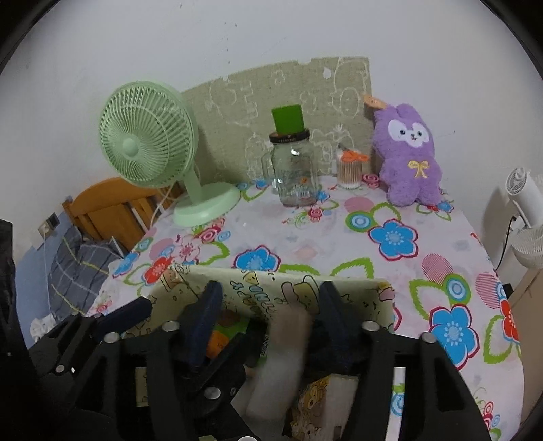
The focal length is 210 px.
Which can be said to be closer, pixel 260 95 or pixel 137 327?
pixel 137 327

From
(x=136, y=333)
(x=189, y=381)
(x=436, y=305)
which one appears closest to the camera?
(x=189, y=381)

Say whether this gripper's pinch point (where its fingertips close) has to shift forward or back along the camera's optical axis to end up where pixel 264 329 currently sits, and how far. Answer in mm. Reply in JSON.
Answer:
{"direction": "forward", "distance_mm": 48}

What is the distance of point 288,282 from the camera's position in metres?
0.150

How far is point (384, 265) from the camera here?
0.808ft

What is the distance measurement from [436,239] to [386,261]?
0.107 meters

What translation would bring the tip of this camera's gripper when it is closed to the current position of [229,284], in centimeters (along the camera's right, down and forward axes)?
(-3.5, 0.7, 4.0)

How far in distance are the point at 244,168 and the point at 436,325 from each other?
516 mm

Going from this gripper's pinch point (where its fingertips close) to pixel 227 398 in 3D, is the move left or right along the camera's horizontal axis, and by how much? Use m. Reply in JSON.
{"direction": "left", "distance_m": 0.019}

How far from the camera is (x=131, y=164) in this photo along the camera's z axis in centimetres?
29.6

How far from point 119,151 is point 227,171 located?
11.76 inches

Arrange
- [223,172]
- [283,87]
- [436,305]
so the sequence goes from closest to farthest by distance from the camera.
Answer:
[436,305] < [283,87] < [223,172]

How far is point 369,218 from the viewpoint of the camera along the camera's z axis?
0.325 meters

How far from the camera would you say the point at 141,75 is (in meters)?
0.366

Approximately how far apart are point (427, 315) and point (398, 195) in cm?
22.4

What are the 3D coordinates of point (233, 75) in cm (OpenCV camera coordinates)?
(-8.2, -35.4, 36.8)

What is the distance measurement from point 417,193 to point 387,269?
17.7 cm

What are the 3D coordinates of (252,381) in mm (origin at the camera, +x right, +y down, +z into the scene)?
(-13, 114, 130)

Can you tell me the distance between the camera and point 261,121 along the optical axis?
43.6 cm

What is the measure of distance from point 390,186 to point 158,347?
403mm

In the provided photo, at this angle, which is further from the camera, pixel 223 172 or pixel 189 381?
pixel 223 172

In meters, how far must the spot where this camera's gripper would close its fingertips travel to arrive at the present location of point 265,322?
0.075

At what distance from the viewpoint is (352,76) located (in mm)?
322

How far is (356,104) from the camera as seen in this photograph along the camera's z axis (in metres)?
0.362

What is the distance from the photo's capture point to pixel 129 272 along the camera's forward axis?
1.140ft

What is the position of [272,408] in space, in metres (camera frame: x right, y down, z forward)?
(0.002, 0.117, 0.102)

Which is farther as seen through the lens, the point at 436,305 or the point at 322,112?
the point at 322,112
